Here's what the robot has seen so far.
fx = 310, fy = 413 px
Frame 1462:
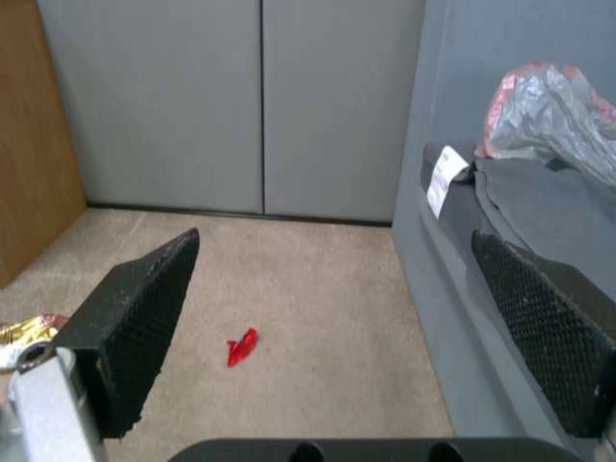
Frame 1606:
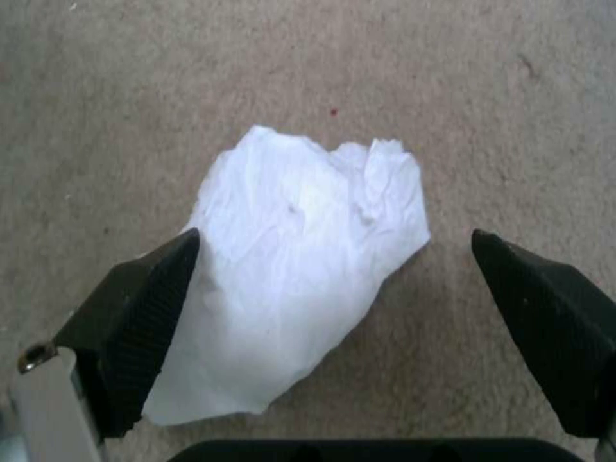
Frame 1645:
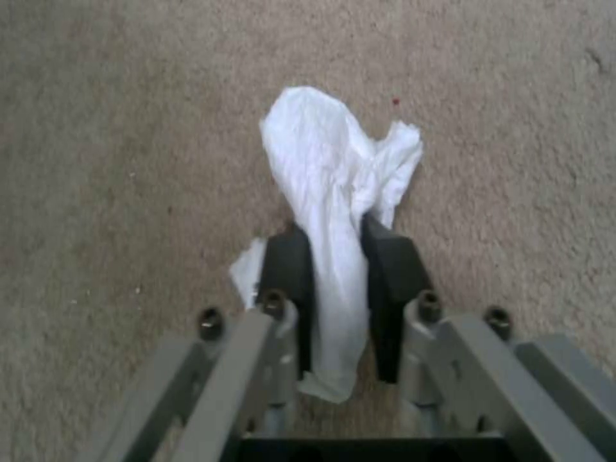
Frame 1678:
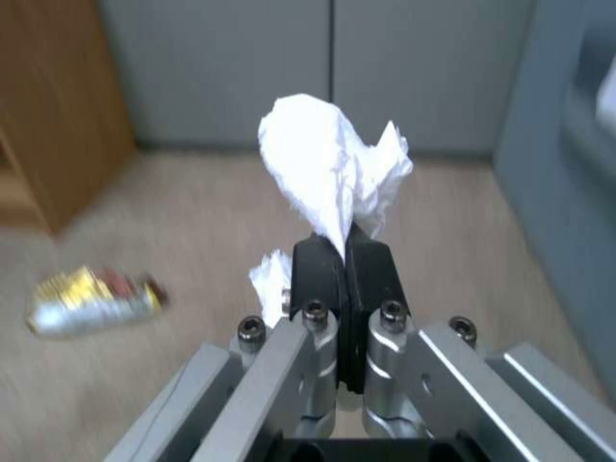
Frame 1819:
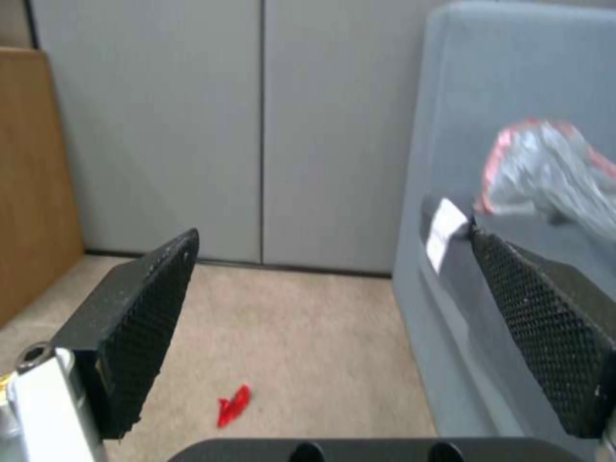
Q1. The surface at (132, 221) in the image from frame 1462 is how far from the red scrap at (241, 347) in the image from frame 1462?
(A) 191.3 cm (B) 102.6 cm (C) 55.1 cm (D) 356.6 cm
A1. C

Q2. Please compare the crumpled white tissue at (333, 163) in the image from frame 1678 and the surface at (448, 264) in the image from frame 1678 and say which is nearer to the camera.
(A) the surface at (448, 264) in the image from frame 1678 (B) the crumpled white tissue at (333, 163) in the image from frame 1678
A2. B

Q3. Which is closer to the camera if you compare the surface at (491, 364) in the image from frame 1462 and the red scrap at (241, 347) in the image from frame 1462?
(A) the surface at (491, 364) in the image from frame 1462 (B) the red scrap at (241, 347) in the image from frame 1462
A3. A

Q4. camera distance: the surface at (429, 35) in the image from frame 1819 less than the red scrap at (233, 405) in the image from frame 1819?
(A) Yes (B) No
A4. B

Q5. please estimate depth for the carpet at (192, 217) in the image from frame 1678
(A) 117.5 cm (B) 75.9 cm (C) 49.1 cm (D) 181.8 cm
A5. B

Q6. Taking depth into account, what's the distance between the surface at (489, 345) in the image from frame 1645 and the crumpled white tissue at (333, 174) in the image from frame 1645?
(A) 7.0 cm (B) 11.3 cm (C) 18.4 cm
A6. A

